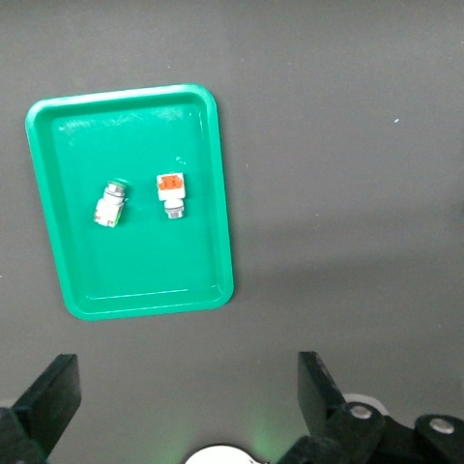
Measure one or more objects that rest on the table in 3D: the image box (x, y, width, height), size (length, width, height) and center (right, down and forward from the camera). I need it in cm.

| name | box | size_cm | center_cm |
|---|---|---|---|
| green plastic tray | [26, 84, 208, 236] | [32.8, 26.1, 3.0] | [-14.1, -3.4, 55.0] |

